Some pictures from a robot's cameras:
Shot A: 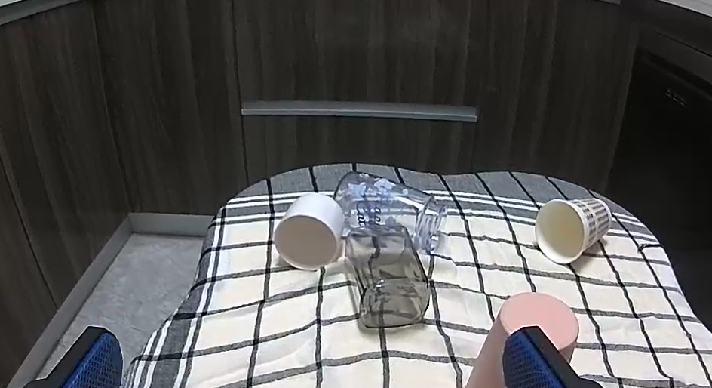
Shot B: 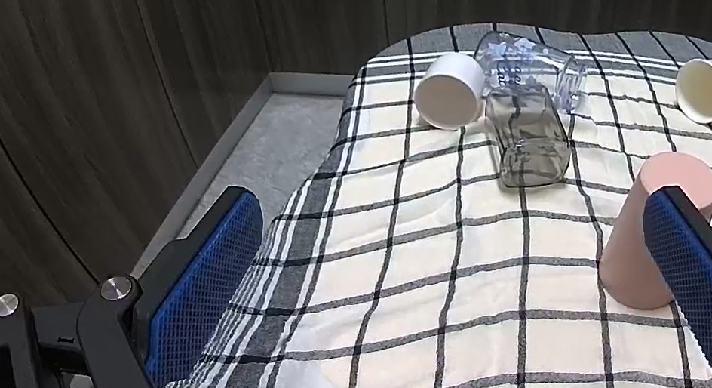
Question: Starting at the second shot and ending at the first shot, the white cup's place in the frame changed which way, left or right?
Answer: left

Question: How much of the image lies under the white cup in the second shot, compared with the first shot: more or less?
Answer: more

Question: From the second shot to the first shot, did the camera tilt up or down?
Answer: up

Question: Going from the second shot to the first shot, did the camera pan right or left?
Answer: right

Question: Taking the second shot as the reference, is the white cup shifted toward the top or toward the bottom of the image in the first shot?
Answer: toward the bottom

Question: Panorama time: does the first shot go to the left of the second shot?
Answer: no

